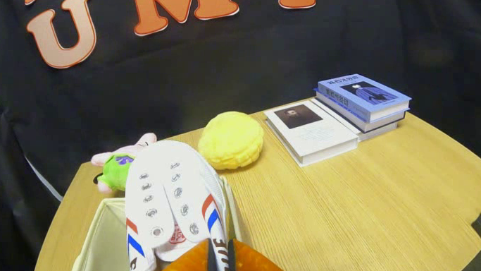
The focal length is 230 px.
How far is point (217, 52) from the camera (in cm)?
72.8
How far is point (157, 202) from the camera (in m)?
0.154
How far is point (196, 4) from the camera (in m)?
0.618
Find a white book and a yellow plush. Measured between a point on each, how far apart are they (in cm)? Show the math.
White book: pixel (315, 135), depth ≈ 53.6 cm
Yellow plush: pixel (230, 144), depth ≈ 49.9 cm
Offset in the image plane ≈ 21.1 cm
Depth offset = 53.6 - 49.9 = 3.7 cm
Distance = √(offset in the image plane² + depth offset²) = √(21.1² + 3.7²) = 21.4 cm
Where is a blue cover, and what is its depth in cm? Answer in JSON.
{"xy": [367, 98], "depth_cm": 50.5}
